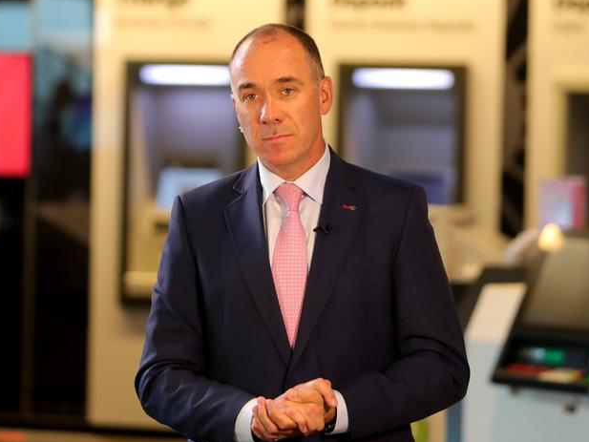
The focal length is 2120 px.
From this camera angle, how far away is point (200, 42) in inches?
496

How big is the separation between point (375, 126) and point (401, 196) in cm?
889

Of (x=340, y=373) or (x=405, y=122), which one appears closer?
(x=340, y=373)

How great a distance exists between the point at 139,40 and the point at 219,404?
9.65 meters

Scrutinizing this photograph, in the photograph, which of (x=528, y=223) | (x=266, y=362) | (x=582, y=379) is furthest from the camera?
(x=528, y=223)

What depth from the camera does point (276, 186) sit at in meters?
3.43

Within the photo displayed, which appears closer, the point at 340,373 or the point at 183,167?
the point at 340,373

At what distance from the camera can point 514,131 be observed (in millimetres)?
12104

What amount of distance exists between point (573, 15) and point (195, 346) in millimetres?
8920

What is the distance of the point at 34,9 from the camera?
42.4ft

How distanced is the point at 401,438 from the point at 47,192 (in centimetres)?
973

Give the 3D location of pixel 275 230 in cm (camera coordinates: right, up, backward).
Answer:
(-3, -2, -343)

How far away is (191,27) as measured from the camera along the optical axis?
1264 centimetres

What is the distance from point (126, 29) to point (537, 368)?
287 inches

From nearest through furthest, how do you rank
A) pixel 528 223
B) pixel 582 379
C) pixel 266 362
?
pixel 266 362 → pixel 582 379 → pixel 528 223

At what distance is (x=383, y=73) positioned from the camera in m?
12.2

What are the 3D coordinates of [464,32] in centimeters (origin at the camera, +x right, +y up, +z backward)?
(97, 108, -1211)

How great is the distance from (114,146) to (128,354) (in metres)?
1.27

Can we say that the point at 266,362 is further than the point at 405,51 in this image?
No

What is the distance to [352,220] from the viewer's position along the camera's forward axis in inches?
132

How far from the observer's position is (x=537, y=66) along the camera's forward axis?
12034 mm

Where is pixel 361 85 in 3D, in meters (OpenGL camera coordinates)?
(0.39, 0.78, -12.21)

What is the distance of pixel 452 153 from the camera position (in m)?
12.1
